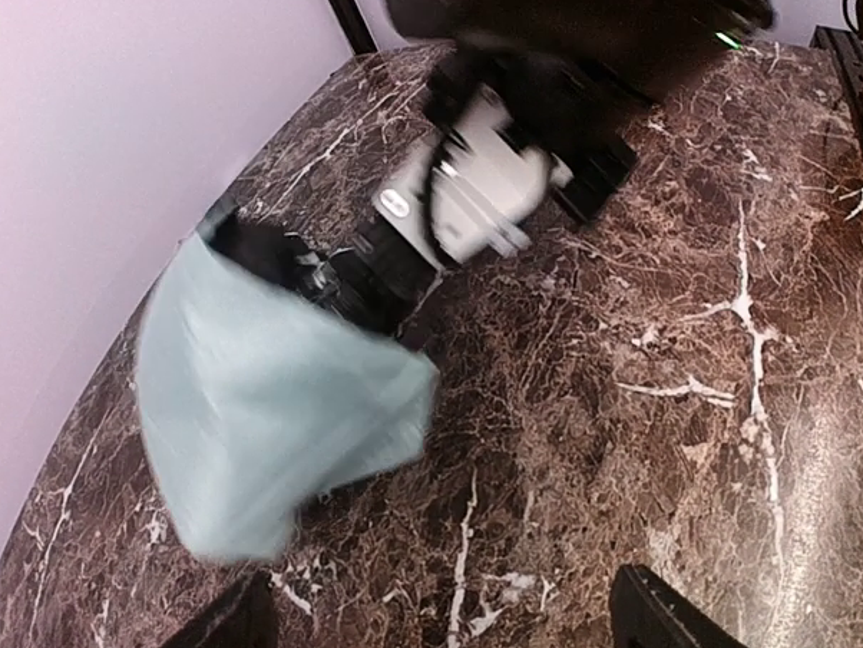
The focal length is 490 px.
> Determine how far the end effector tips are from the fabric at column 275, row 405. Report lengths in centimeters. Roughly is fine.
about 12 centimeters
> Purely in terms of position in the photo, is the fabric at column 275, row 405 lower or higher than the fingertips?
higher
